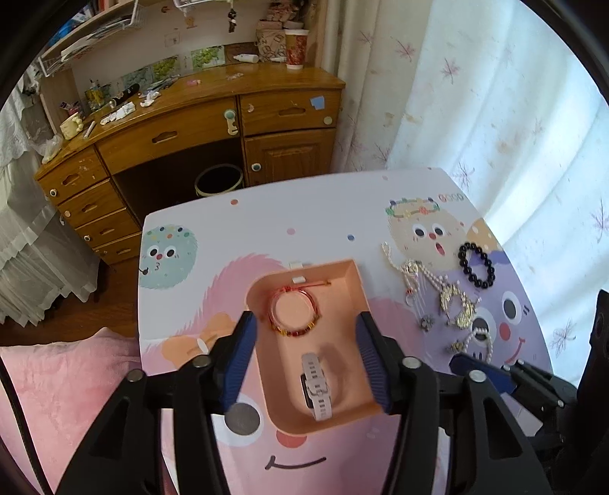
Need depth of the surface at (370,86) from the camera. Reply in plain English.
In camera coordinates, the surface at (370,86) has a depth of 518 mm.
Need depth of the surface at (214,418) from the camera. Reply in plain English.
In camera coordinates, the surface at (214,418) has a depth of 210 mm.
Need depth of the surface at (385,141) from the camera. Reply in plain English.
In camera coordinates, the surface at (385,141) has a depth of 559 mm.
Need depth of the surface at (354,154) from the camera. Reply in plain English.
In camera coordinates, the surface at (354,154) has a depth of 728 mm.
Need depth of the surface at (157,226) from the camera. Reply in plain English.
In camera coordinates, the surface at (157,226) has a depth of 343 mm.
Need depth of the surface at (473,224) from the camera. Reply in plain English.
In camera coordinates, the surface at (473,224) has a depth of 391 mm.
